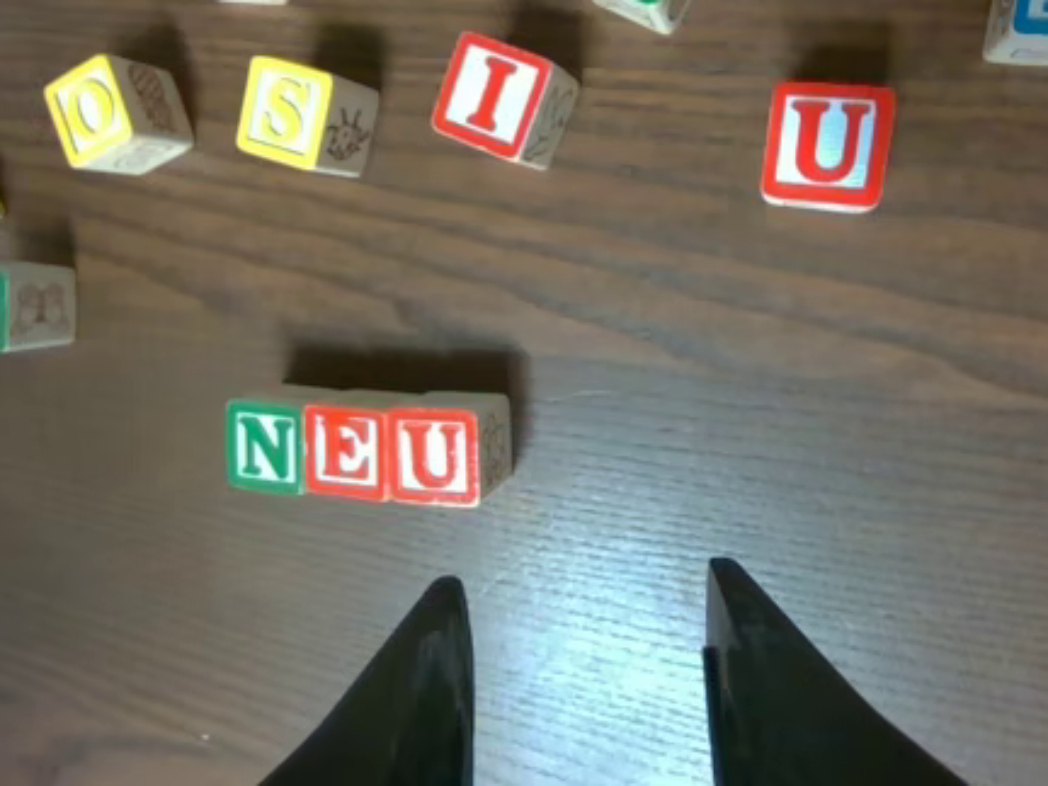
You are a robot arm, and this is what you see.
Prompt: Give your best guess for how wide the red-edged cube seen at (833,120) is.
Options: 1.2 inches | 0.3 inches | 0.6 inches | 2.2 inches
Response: 1.2 inches

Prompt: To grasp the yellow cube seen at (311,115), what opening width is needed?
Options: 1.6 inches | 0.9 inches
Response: 1.6 inches

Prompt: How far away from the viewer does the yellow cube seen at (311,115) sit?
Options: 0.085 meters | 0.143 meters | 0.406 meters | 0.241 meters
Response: 0.241 meters

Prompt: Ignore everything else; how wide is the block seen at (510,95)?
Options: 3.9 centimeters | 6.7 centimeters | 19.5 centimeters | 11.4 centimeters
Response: 3.9 centimeters

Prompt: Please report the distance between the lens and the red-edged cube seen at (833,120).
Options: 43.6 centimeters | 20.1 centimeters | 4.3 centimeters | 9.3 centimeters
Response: 20.1 centimeters

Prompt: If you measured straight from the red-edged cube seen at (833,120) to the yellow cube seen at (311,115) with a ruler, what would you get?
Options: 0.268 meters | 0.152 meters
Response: 0.152 meters

